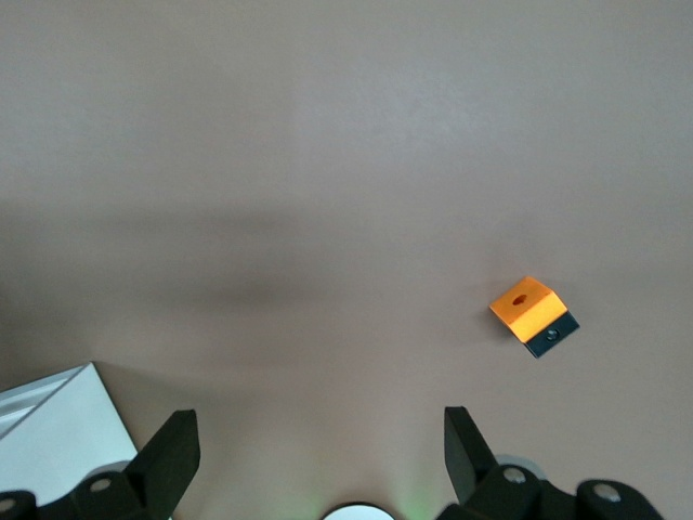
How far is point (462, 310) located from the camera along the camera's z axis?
61.2cm

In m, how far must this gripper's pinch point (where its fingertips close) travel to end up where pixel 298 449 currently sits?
0.560

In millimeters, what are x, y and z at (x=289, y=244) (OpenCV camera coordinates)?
(-82, -24, 580)

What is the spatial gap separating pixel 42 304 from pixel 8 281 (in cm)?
5.4

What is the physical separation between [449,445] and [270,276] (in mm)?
475

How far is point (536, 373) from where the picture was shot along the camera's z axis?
643 mm

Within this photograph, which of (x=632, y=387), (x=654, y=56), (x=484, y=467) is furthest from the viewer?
(x=632, y=387)

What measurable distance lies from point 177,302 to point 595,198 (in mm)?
604

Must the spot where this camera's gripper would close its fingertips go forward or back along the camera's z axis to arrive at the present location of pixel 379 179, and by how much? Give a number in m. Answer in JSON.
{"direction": "forward", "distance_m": 0.398}

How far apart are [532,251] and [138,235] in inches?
21.63

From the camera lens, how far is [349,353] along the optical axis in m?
0.625

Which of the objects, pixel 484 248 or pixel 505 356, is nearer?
pixel 484 248

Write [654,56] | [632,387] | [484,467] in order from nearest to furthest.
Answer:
[484,467] → [654,56] → [632,387]

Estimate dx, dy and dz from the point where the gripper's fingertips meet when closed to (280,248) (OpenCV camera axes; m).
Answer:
(-0.084, -0.078, 0.417)

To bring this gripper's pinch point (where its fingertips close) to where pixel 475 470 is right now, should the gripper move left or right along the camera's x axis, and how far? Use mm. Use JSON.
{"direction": "right", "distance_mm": 45}

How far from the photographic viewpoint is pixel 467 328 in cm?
62.0

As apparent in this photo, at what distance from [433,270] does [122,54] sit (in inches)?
19.21

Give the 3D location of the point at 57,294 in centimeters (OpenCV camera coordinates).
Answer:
(-41.2, 4.6, 58.7)

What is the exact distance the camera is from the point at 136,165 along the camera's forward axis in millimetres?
547

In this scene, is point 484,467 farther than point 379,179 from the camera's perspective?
No

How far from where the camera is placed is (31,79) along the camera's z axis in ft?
1.693

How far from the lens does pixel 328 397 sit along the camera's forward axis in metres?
0.642

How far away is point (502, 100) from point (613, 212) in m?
0.225

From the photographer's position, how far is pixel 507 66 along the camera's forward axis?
0.529 metres

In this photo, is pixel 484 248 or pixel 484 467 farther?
pixel 484 248

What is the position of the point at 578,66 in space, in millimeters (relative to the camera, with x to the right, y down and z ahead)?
(294, -250, 532)

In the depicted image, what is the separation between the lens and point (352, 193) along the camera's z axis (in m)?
0.565
